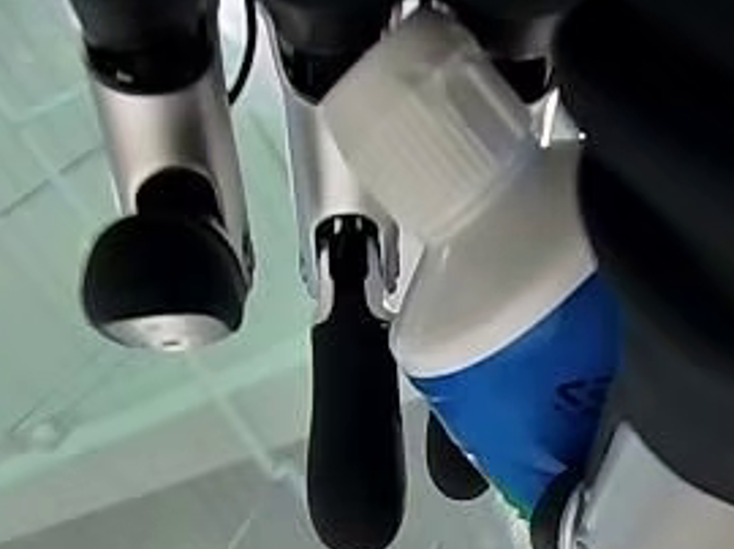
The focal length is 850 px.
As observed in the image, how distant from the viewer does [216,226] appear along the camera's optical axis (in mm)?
124

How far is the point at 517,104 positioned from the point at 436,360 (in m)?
0.032

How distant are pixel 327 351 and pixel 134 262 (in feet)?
0.110

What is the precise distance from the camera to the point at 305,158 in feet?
0.491

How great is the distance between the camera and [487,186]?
0.104 m

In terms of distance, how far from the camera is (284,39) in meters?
0.123

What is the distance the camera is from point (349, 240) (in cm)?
14.7

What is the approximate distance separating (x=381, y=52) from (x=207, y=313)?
4.1 cm

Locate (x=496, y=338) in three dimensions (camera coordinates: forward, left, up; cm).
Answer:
(10.6, -1.6, -0.8)

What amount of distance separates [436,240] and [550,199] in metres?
0.016

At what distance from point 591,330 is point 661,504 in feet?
0.082

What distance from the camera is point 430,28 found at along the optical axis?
0.336ft

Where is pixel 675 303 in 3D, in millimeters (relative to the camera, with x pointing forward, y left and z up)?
(68, -25, -2)

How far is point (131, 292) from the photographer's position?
119 millimetres

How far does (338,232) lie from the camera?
149mm

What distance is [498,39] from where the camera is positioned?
0.113 metres

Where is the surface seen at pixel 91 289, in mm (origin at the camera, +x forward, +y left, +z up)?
(122, 37, -3)
